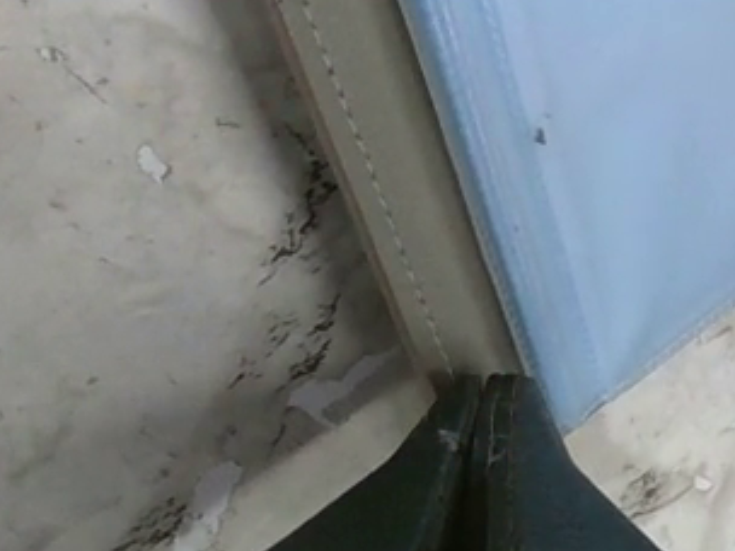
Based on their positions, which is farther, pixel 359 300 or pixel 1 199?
pixel 359 300

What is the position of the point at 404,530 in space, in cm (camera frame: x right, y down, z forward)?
(0.3, 2.2, 8.9)

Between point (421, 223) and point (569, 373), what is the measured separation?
34 mm

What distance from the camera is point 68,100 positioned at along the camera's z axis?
0.408ft

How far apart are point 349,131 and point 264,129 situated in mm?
13

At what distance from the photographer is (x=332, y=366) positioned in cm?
15.5

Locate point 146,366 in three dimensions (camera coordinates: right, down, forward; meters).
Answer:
(-0.028, 0.012, 0.142)

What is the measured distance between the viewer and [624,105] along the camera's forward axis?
5.47 inches

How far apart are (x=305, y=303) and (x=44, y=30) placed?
0.049 m

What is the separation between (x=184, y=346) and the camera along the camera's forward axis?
0.143 m

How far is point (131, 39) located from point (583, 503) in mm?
73

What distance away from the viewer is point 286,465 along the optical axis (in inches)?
6.22

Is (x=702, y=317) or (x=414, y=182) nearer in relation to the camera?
(x=414, y=182)

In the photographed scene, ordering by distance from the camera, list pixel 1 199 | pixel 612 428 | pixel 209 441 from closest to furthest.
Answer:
pixel 1 199
pixel 209 441
pixel 612 428

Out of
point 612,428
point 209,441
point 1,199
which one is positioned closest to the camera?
point 1,199

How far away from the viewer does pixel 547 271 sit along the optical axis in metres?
0.143

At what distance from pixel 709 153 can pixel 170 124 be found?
0.076 metres

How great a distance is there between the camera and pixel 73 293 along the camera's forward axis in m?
0.134

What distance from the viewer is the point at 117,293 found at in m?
0.136

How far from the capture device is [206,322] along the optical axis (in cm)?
14.3

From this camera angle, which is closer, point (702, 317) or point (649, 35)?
point (649, 35)

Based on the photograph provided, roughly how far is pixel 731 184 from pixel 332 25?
6.9 centimetres

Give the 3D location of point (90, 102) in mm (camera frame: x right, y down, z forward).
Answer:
(-31, -20, 126)
